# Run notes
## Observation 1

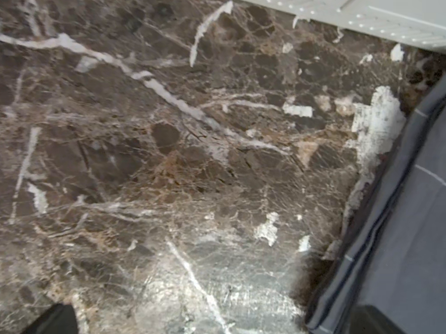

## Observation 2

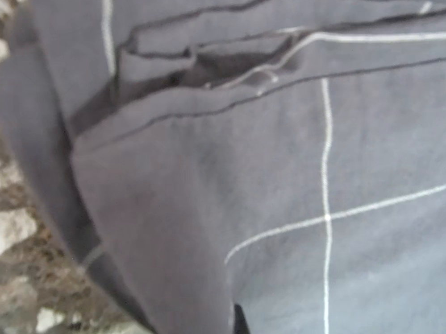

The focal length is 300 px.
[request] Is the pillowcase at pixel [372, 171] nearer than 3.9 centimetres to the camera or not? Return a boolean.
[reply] False
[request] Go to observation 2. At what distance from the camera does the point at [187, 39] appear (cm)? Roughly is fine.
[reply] Around 8 centimetres.
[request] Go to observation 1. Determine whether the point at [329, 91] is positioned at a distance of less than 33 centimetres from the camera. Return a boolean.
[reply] True
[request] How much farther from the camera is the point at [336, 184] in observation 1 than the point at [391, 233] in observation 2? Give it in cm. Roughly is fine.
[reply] 8 centimetres.
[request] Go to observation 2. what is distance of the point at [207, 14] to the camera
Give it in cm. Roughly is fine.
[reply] Around 8 centimetres.
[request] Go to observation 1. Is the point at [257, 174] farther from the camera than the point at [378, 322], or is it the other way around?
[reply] The point at [257, 174].
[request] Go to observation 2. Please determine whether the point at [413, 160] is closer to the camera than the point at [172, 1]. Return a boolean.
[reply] False
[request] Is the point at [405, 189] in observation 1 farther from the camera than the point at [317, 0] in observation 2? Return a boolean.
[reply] True
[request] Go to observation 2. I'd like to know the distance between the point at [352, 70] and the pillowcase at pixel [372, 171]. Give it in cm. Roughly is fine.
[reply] Around 3 centimetres.
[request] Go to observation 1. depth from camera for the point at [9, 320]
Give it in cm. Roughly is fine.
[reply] Around 18 centimetres.
